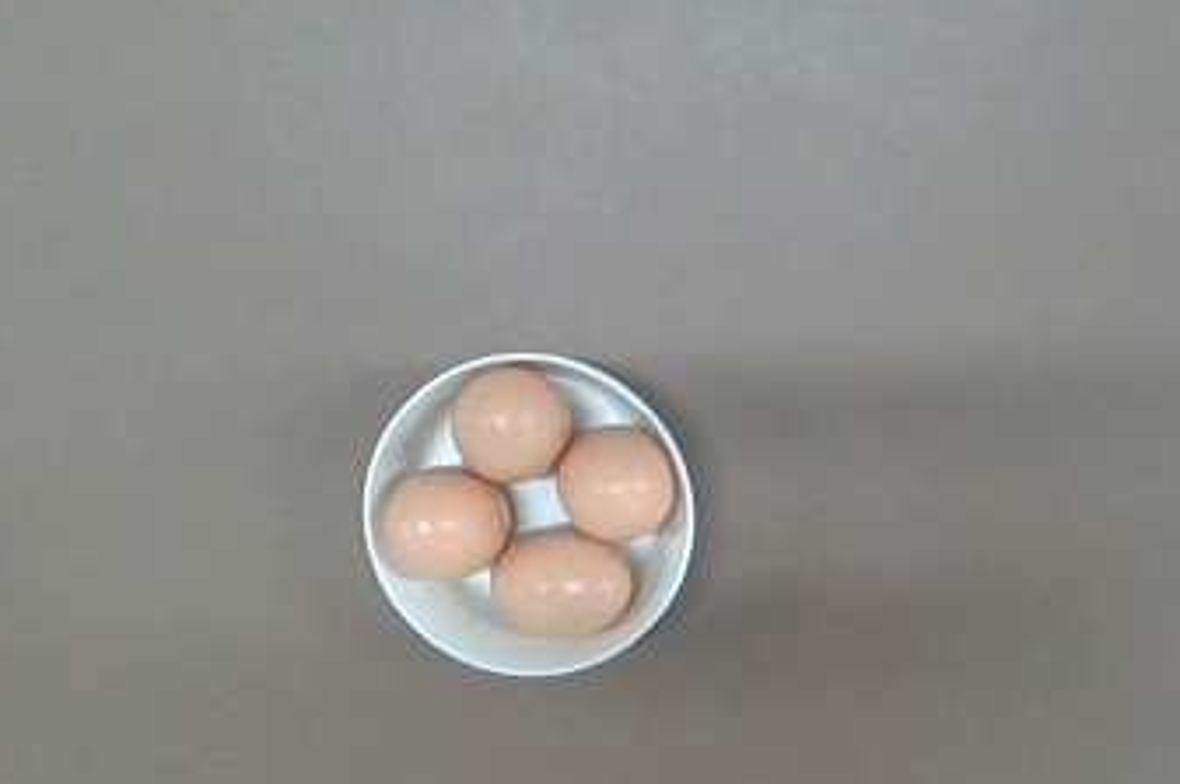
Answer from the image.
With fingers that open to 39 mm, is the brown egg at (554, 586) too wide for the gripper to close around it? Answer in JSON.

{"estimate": true}

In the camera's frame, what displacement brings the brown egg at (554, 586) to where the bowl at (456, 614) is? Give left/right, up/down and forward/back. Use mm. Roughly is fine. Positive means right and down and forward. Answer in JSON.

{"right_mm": -38, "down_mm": 12, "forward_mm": 20}

